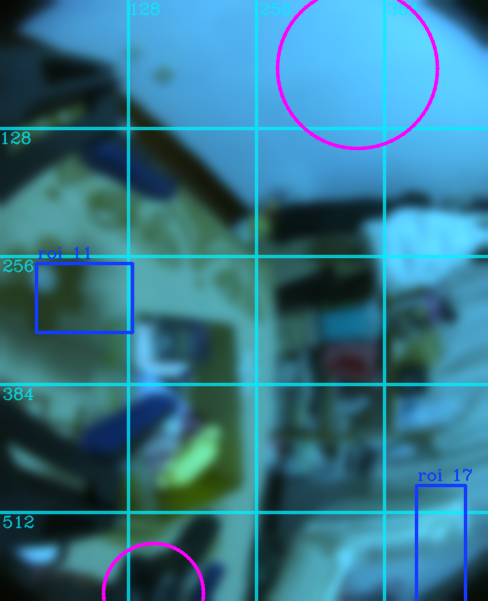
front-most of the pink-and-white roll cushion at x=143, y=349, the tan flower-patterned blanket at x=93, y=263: pink-and-white roll cushion
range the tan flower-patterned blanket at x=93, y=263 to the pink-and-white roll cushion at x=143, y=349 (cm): 14.8
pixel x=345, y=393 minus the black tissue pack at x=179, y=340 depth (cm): 83.4
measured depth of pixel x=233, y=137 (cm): 93.1
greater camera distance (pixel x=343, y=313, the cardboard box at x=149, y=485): pixel x=343, y=313
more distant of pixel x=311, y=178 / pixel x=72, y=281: pixel x=311, y=178
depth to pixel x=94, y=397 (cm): 23.3
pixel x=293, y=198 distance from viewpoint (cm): 110.3
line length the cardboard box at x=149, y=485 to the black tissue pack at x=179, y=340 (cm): 16.2
